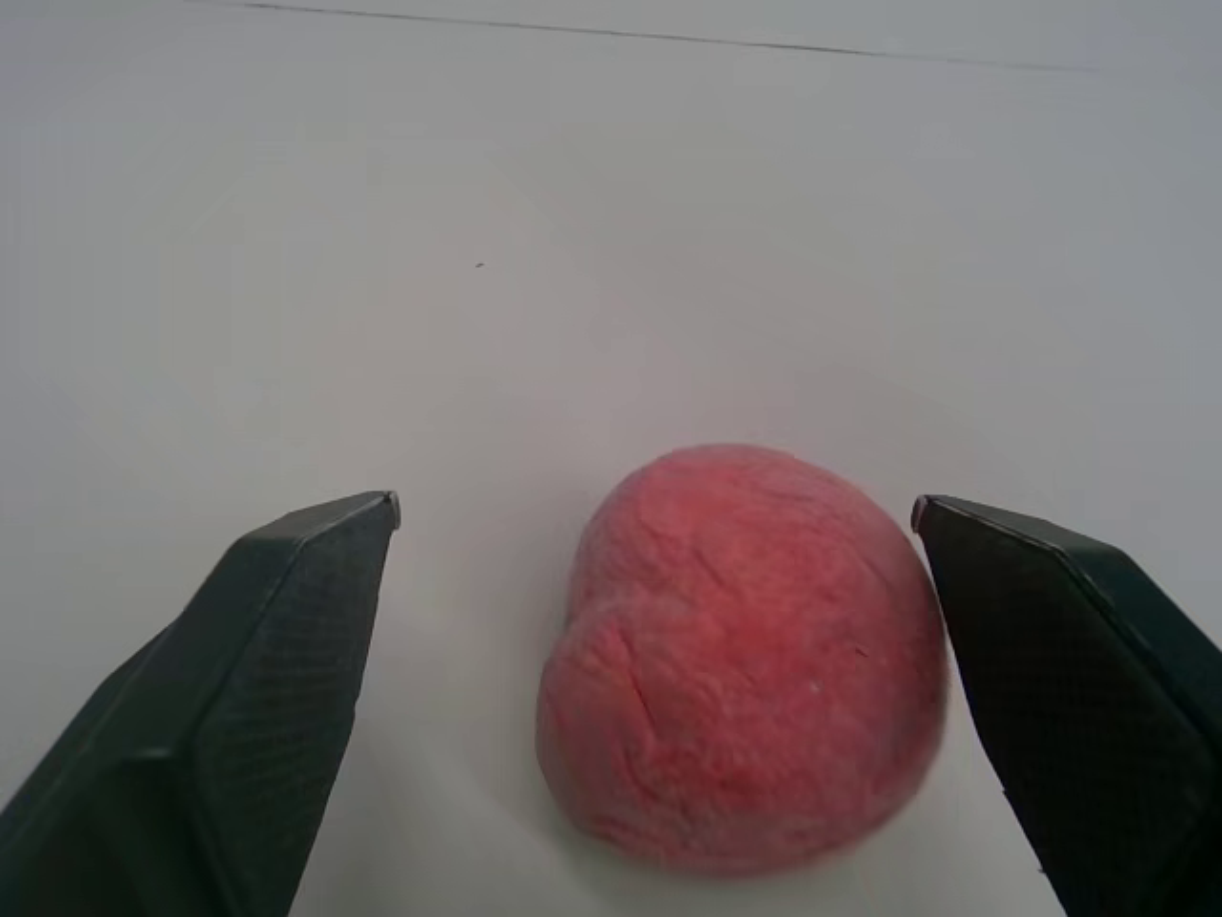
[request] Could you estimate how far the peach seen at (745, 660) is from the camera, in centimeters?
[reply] 7.8 centimeters
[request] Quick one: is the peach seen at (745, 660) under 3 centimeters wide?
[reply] no
